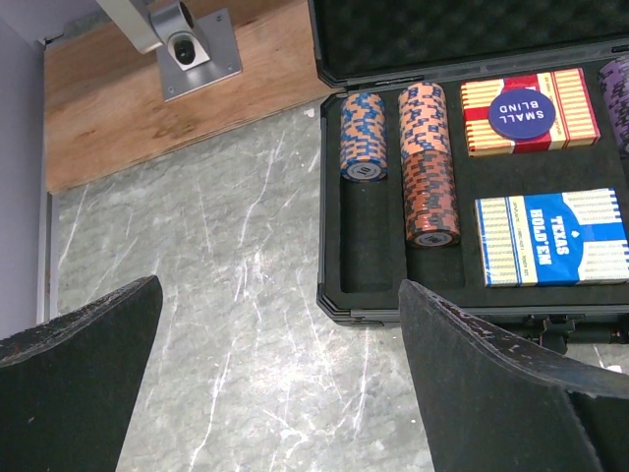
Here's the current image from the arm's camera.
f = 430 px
- Is the distance from the camera to the blue deck at [556, 236] greater than the distance to point [382, 368]?
1: No 2: Yes
- 1
- ok so the red deck at [568, 107] and point [251, 380], which one is further away from the camera in this shot
1: point [251, 380] 2: the red deck at [568, 107]
- 1
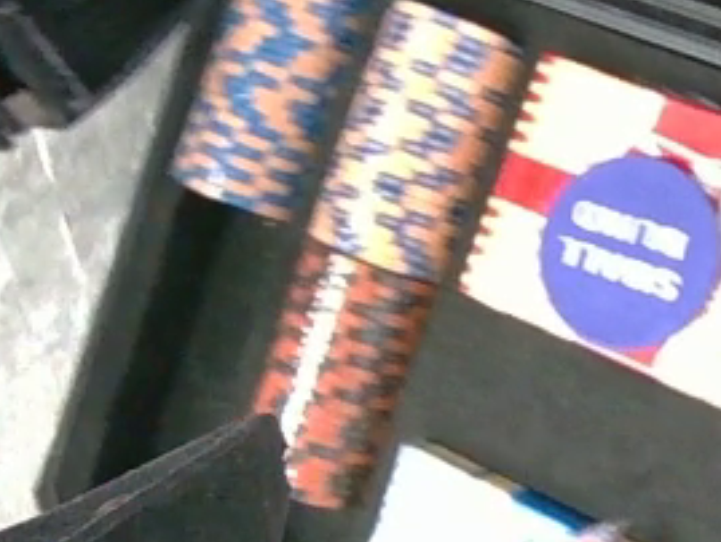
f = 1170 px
- Is the distance from the camera to point [68, 422] greater than the distance to point [4, 371]?
1: No 2: Yes
- 1
- ok so point [451, 495] and point [89, 390], which one is further away from the camera in this shot
1: point [89, 390] 2: point [451, 495]
- 1
